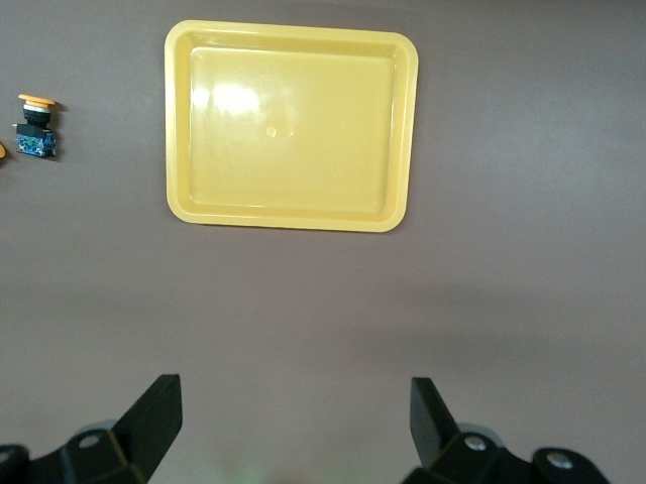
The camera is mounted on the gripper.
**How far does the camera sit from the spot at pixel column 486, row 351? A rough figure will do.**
Maybe 61 cm.

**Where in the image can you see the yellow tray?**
column 291, row 127

